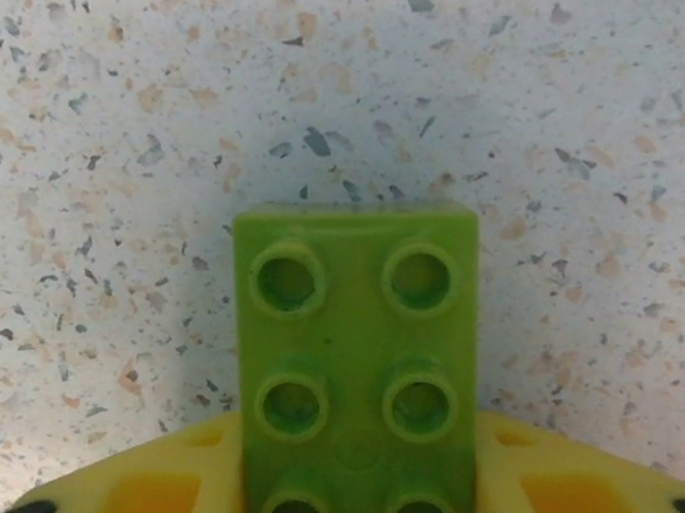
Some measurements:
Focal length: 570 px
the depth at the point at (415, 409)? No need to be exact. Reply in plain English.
In this image, the depth of the point at (415, 409) is roughly 7 centimetres.
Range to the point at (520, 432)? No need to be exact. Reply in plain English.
The estimated depth of the point at (520, 432) from the camera is 8 centimetres.
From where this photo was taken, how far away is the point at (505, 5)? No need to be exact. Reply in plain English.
From the look of it, the point at (505, 5) is 8 centimetres from the camera.
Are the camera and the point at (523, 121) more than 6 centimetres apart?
yes
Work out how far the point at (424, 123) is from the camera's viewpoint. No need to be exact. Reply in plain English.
The point at (424, 123) sits 9 centimetres from the camera.
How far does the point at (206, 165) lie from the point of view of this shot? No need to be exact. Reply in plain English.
The camera is separated from the point at (206, 165) by 9 centimetres.
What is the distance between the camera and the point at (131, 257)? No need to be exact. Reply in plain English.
The distance between the lens and the point at (131, 257) is 10 centimetres.
